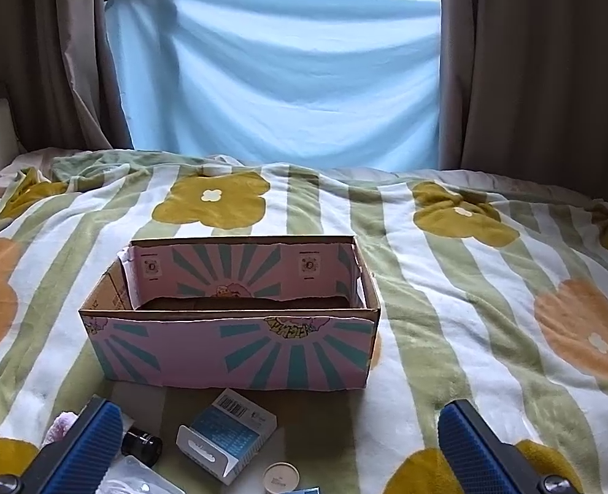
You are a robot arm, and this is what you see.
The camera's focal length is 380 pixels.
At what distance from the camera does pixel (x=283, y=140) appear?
approximately 124 cm
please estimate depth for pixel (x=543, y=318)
approximately 50 cm
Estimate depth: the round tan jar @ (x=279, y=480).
approximately 29 cm
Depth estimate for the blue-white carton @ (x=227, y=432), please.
approximately 34 cm
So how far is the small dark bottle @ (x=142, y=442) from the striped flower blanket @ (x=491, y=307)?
approximately 49 cm
